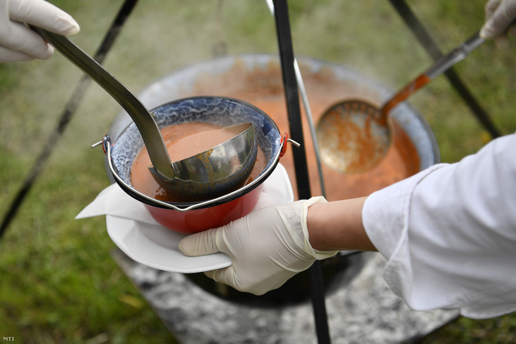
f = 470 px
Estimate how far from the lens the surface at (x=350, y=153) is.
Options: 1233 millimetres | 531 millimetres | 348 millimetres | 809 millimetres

809 millimetres

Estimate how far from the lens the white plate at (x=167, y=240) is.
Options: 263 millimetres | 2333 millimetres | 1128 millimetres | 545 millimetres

545 millimetres

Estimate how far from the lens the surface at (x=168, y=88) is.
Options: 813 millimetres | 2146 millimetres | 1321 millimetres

813 millimetres

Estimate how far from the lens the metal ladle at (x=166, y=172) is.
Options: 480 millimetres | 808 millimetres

480 millimetres

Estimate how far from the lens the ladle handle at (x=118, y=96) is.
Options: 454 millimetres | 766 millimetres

454 millimetres

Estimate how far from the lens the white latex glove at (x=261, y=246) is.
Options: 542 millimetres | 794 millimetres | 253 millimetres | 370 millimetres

542 millimetres

